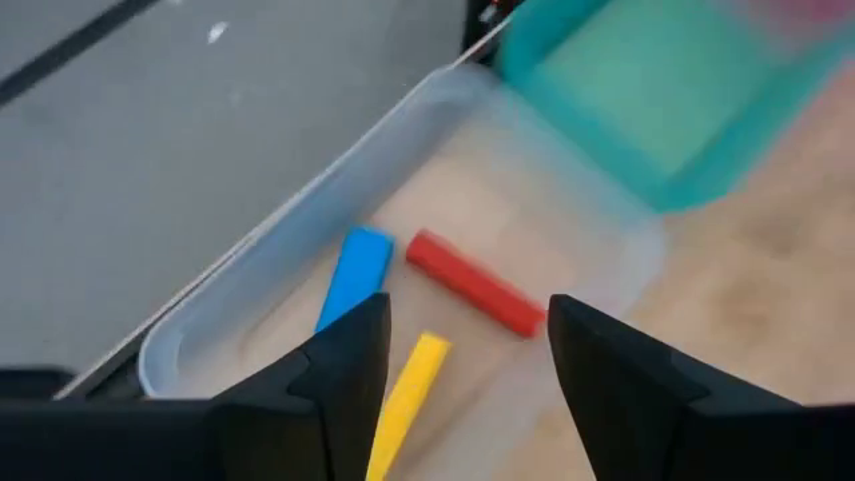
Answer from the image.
Query: If the image were spun a whole turn in its own plane, would the blue bar @ (366, 249) lie to the right or left of the long red bar @ (497, 298)?
Result: left
Query: Wedging a spacer between the long red bar @ (497, 298) and the blue bar @ (366, 249), should it be placed just left or right of the long red bar @ (497, 298) in the image?
Result: left
